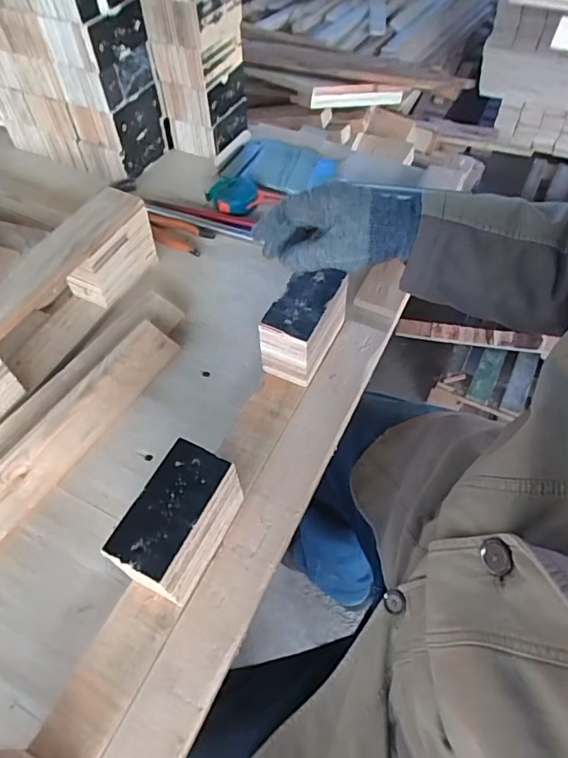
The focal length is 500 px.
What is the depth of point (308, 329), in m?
0.56
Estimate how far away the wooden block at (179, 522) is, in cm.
46.3
